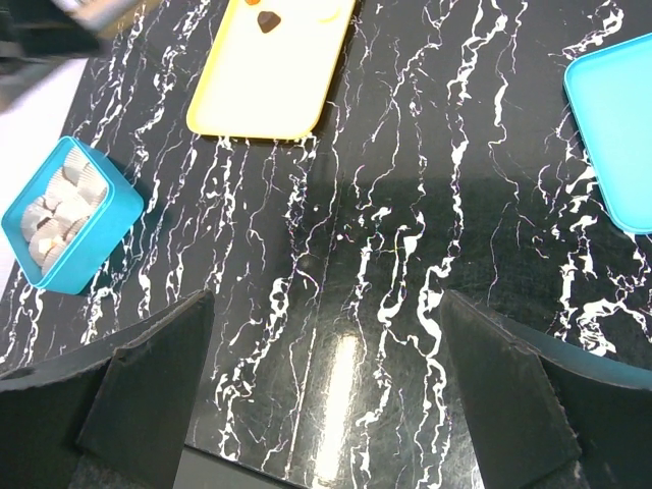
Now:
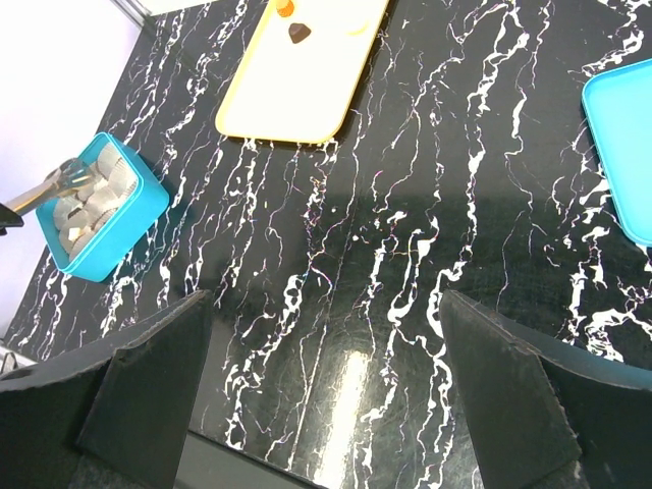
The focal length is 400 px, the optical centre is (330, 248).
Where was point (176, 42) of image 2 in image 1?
[139, 35]
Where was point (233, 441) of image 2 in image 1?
[227, 453]
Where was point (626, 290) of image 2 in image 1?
[615, 280]
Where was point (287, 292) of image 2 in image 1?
[273, 297]
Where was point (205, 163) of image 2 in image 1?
[178, 164]
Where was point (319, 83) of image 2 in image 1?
[293, 74]
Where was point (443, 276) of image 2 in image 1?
[432, 273]
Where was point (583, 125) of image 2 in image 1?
[566, 111]
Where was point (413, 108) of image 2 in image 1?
[391, 98]
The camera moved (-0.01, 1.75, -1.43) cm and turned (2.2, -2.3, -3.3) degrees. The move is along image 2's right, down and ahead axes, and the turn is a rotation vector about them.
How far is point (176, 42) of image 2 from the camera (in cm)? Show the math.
Match in image 1: (139, 35)
Lens distortion: small
Corrected for the turn = (139, 35) rotated by (-2.2, 2.3, 3.3) degrees = (173, 48)
Parallax in y = 48 - 42 = 6 px, too small to triangulate
Depth ≈ 76.1 cm
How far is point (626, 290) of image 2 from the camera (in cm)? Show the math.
Match in image 1: (615, 280)
Lens distortion: small
Corrected for the turn = (615, 280) rotated by (-2.2, 2.3, 3.3) degrees = (638, 314)
Parallax in y = 314 - 290 = 24 px
Pixels from centre = 314 - 248 = 66 px
Depth = (focal length × move down - pixels from centre × move ahead) / parallax = (400 × 1.75 - 66 × (-1.43)) / 24 = (700 - (-94.38)) / 24 = 794.38 / 24 = 33.1 cm
